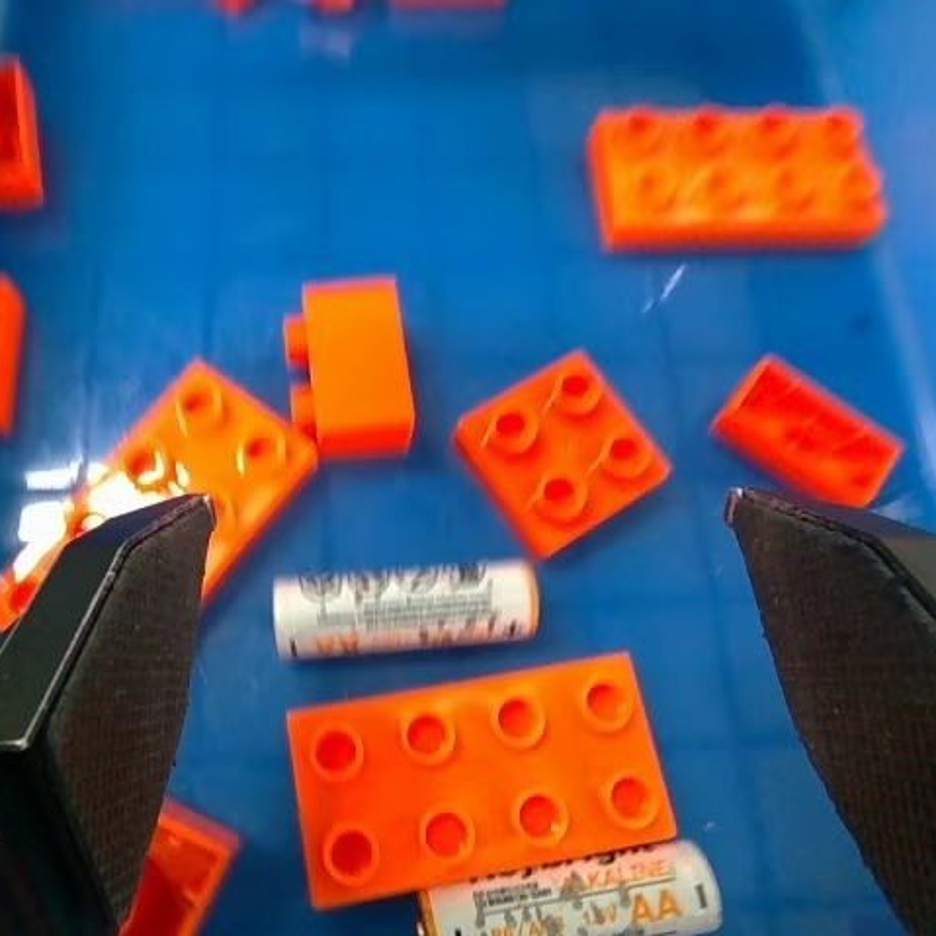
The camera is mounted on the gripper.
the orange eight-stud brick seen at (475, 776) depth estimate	124 millimetres.
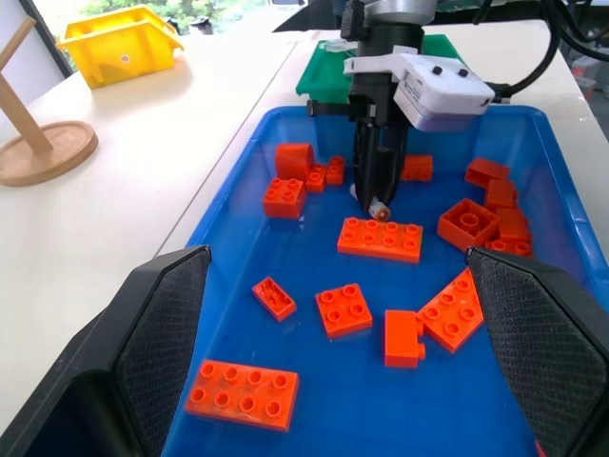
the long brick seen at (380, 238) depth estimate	283 millimetres.
